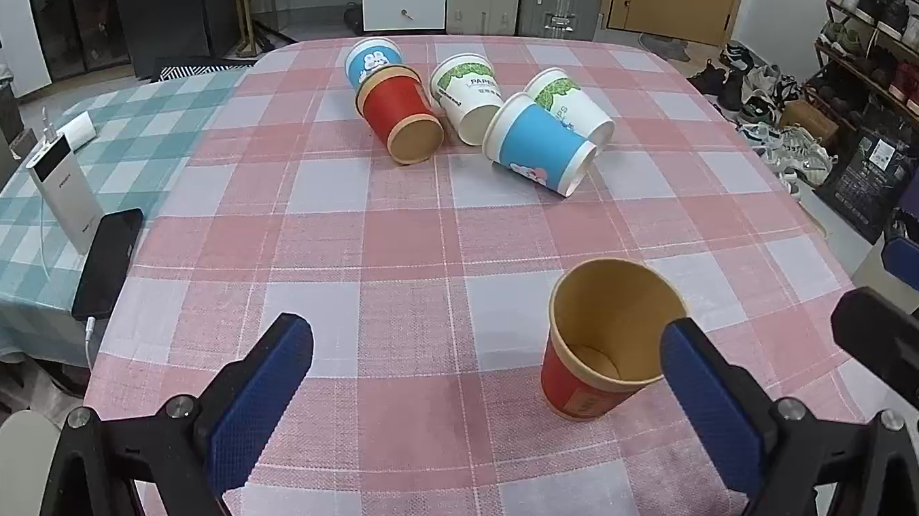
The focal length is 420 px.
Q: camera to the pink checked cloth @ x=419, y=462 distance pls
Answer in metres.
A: Estimated at 0.199 metres.
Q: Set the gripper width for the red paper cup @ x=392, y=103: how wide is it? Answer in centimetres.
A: roughly 5.7 centimetres
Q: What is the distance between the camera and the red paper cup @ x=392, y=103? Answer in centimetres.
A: Around 37.5 centimetres.
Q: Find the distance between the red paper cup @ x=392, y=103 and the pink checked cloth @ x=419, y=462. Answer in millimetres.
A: About 298 millimetres, straight-line.
